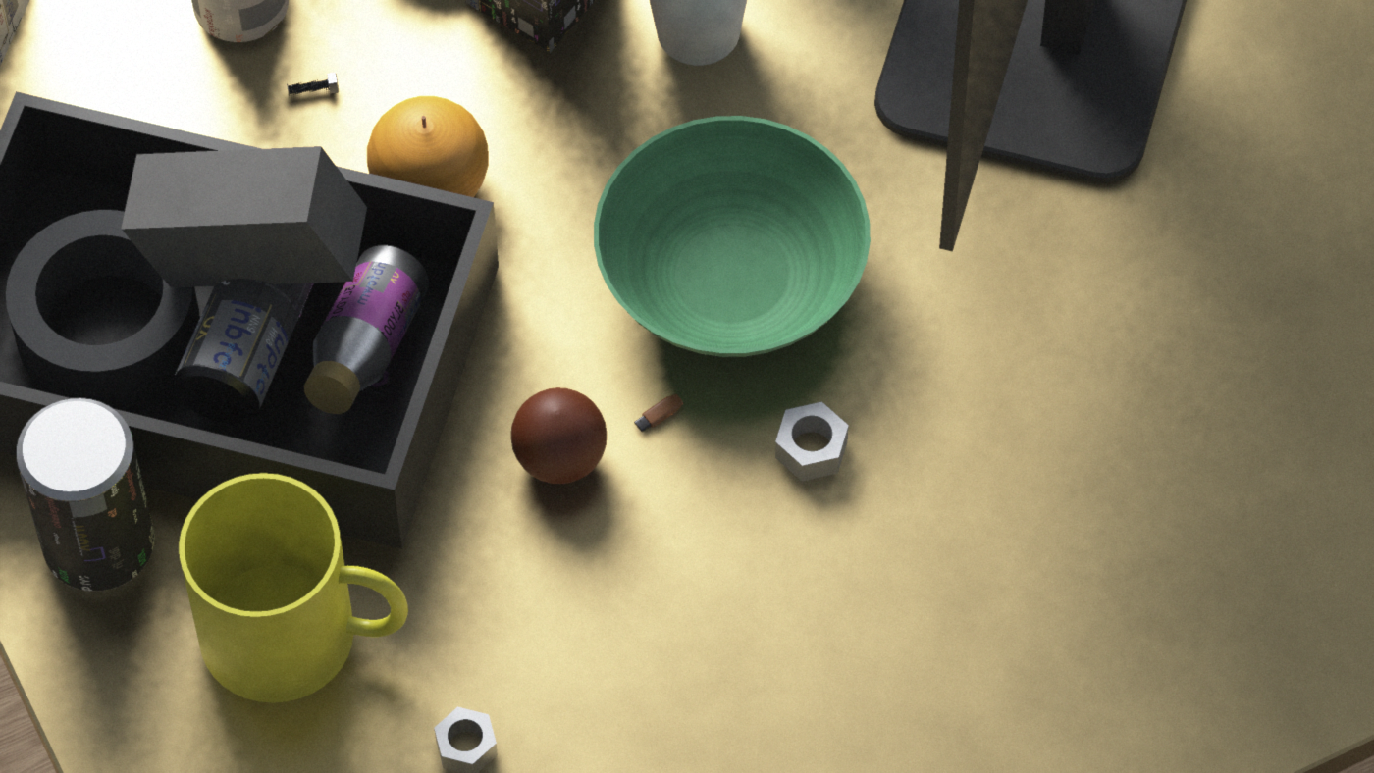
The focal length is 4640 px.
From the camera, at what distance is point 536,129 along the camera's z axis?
9.408 feet

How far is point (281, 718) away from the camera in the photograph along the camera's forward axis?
8.772 feet

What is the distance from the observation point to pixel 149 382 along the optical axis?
9.044 ft

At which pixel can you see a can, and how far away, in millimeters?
(85, 494), 2610 millimeters

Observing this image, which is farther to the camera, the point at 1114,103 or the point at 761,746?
the point at 1114,103

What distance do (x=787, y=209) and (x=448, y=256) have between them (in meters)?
0.209

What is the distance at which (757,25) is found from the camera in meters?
2.904

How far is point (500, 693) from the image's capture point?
8.795 ft

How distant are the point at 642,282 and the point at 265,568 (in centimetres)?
29.0

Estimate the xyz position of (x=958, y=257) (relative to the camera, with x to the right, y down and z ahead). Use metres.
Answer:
(0.165, -0.078, 2.821)

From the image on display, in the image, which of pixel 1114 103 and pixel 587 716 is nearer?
pixel 587 716

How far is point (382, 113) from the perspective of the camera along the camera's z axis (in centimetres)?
287.4

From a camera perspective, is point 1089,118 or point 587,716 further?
point 1089,118

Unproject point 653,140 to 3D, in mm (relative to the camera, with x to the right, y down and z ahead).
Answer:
(-20, -148, 2802)

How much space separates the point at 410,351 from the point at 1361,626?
1.929ft

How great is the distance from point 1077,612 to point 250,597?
1.581ft

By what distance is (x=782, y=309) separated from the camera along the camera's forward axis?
279.8cm

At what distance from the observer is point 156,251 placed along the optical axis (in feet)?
8.908
